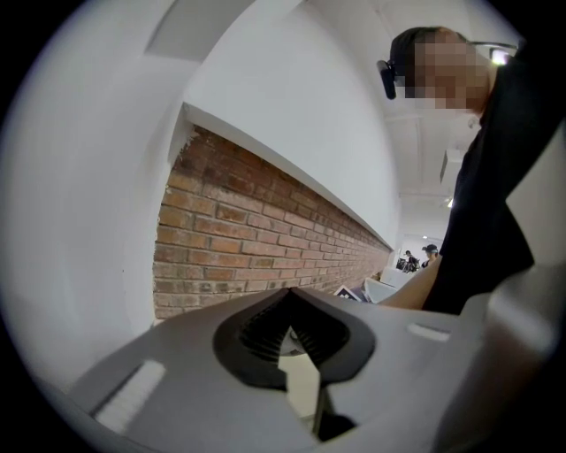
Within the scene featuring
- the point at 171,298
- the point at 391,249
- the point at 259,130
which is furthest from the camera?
the point at 391,249

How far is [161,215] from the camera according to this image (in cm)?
32.2

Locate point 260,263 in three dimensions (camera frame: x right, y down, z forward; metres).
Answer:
(-0.103, 0.166, 0.580)

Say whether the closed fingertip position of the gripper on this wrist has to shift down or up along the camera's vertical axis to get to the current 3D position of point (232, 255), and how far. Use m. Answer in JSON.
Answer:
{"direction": "down", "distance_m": 0.060}

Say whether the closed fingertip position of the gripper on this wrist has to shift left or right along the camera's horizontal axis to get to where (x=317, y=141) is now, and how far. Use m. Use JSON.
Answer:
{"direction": "right", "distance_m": 0.128}

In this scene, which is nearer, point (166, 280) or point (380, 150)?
point (166, 280)

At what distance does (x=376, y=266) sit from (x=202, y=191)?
118.89 inches

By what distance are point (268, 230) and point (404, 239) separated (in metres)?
4.986

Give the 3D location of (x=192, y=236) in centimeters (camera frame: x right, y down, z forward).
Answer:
(-30.2, 3.5, 39.2)

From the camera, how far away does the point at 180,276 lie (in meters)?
0.376

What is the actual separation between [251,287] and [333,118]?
90.7 cm

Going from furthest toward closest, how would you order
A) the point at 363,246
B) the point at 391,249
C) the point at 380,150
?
the point at 391,249 → the point at 363,246 → the point at 380,150

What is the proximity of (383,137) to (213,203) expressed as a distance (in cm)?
194.3

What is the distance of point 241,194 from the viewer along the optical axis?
48.1 cm

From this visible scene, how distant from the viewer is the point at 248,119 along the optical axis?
300 mm

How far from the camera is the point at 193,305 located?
40.7 centimetres

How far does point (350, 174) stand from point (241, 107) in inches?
25.60

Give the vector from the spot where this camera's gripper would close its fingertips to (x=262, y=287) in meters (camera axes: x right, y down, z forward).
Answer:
(-0.110, 0.240, 0.494)

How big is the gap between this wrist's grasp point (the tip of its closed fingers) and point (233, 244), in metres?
0.429

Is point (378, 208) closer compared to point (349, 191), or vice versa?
point (349, 191)

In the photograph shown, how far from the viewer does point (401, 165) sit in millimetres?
2056

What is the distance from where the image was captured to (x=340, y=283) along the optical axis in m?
1.194

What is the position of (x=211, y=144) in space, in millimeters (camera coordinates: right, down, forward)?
(-242, -276, 379)

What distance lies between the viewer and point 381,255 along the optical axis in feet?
8.288

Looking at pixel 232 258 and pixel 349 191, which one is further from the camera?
pixel 349 191

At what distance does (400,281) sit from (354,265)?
3.636ft

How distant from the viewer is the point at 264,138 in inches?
13.49
